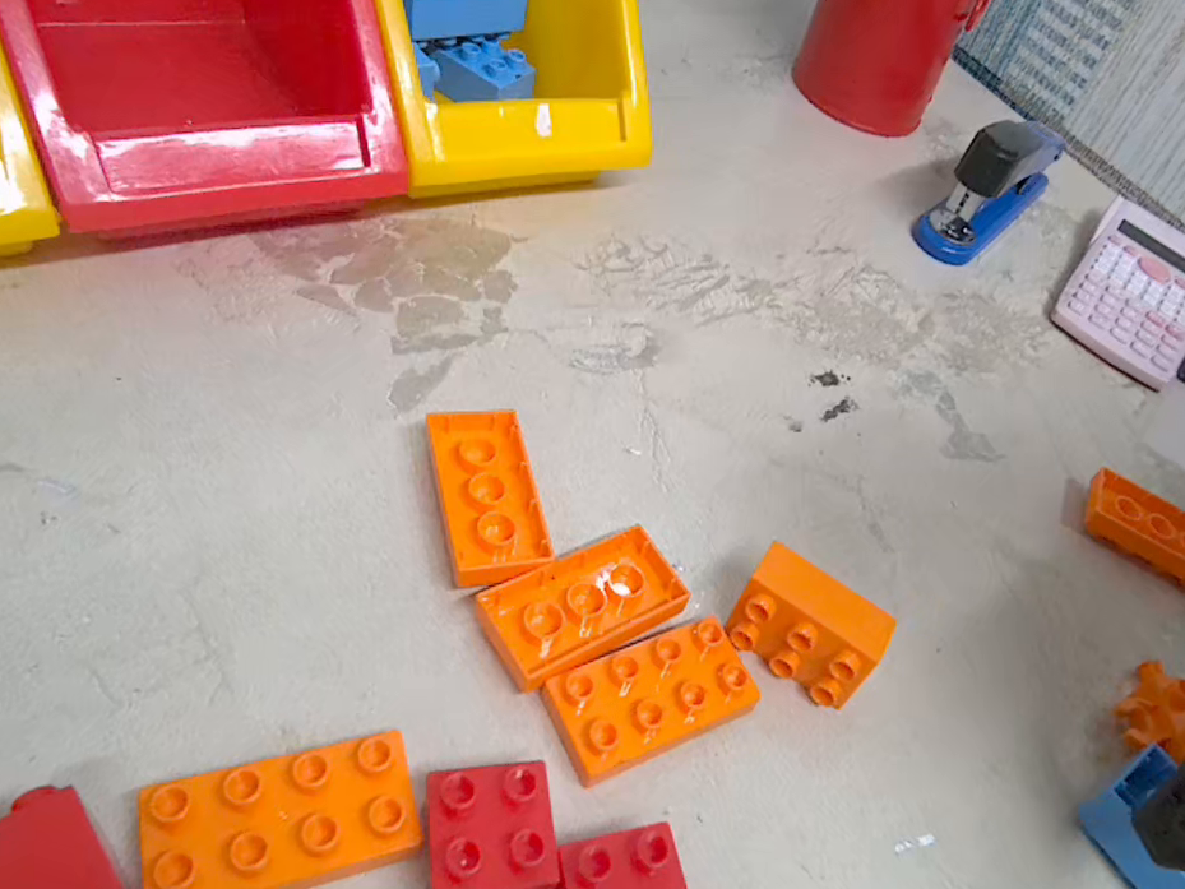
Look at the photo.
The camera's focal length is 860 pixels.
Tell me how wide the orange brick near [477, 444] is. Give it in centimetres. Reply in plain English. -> My estimate is 3.2 cm.
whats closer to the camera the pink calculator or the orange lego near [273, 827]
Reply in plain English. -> The orange lego, by the look of it.
